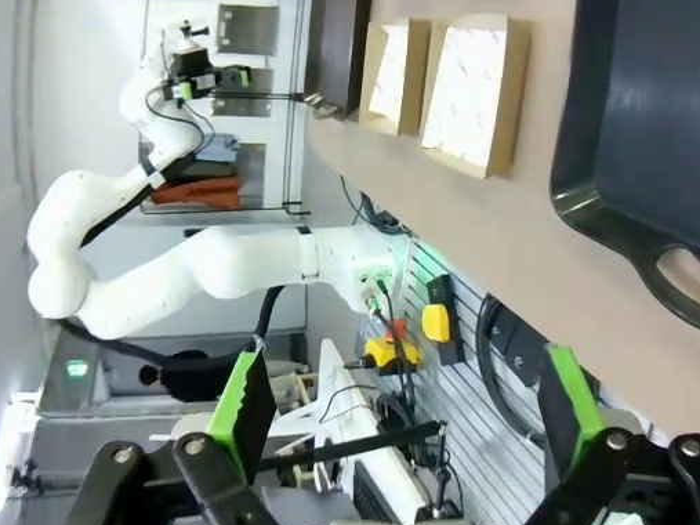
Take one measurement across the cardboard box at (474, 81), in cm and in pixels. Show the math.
Real size ≈ 14.7 cm
Opposite edges: (462, 172), (484, 16)
Size in the image = √((484 − 462)² + (172 − 16)²) = 158 px
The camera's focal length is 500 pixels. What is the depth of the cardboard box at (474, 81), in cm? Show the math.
Depth = focal length × real size / size in the image = 500 × 14.7 / 158 = 46.5 cm
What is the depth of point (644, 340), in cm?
30.1
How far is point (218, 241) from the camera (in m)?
0.87
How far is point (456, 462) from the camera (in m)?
0.79
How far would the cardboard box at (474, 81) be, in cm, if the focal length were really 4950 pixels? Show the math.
Depth = focal length × real size / size in the image = 4950 × 14.7 / 158 = 460.5 cm
